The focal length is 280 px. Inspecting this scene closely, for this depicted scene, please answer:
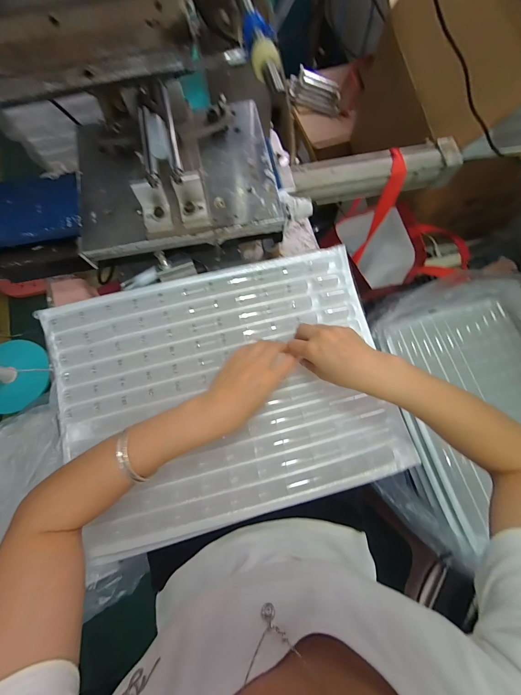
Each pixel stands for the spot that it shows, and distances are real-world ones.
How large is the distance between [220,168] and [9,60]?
0.211 meters

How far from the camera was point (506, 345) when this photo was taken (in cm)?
61.4

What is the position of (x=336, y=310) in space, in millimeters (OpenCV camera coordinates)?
(119, -58, 433)

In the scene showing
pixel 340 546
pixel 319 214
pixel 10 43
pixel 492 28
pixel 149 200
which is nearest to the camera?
pixel 10 43

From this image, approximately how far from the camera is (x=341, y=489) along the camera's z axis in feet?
1.215

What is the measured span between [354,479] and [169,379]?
28.8cm

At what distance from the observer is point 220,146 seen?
1.226 ft

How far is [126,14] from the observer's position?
0.198m

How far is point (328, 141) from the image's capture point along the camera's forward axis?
3.223 feet

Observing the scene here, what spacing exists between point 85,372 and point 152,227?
225 mm

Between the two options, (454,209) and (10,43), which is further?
(454,209)

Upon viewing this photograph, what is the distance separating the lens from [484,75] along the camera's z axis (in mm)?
521

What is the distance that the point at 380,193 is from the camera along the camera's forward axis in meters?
0.457

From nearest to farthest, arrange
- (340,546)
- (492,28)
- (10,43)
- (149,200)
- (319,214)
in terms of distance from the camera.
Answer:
(10,43) < (149,200) < (340,546) < (492,28) < (319,214)

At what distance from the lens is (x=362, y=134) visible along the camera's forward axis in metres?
0.916

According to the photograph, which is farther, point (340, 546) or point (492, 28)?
point (492, 28)

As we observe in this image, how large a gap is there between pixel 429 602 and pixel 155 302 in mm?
752

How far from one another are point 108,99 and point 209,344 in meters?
0.384

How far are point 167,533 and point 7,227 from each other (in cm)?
45.0

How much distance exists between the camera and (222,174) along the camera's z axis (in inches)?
14.31

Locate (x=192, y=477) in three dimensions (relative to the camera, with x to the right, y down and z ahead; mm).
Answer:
(-90, 171, 364)

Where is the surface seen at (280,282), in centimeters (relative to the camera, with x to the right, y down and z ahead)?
(3.1, -9.9, 42.2)
